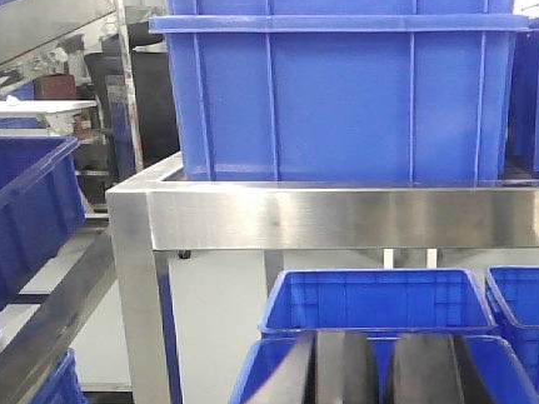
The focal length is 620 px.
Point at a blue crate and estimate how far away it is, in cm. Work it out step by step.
Pixel: (367, 99)
Endpoints: (177, 100), (508, 98)
Apparent size = √((508 − 177)² + (100 − 98)²) = 331 px
Physical size ≈ 32.1 cm
Depth = focal length × physical size / apparent size = 620 × 32.1 / 331 = 60.1 cm
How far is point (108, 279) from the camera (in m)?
1.049
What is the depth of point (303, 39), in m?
0.583
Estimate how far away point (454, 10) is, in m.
0.579
